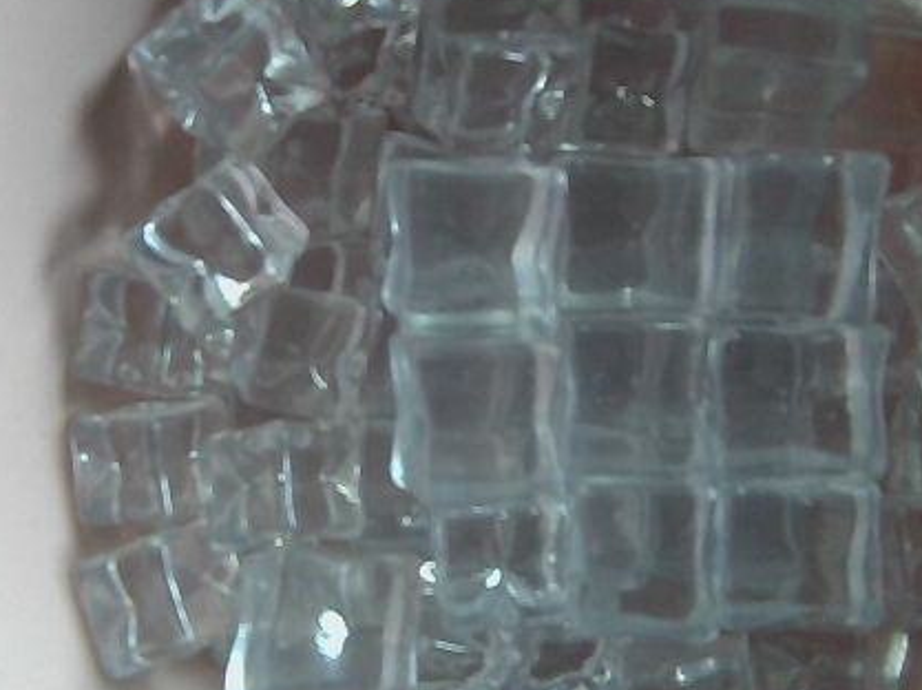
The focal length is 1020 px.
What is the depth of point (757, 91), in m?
0.153
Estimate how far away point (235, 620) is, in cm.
15.3
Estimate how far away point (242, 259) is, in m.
0.151
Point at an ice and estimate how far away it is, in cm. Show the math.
Location: (135, 463)
Edges: (147, 404), (160, 525)
Span in the image = √((160 - 147)² + (525 - 404)²) = 122 px
Real span ≈ 1.9 cm
Distance = focal length × real span / span in the image = 1020 × 1.9 / 122 = 15.9 cm
